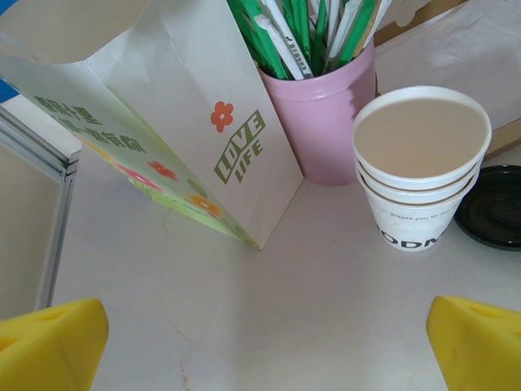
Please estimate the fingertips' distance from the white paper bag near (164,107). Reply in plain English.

16.6 cm away.

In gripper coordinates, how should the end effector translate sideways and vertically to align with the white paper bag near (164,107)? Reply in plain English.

Move the gripper 6.7 cm left and 3.3 cm up.

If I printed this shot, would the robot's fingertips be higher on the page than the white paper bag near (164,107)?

No.

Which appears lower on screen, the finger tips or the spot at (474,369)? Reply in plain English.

The spot at (474,369) is lower in the image.

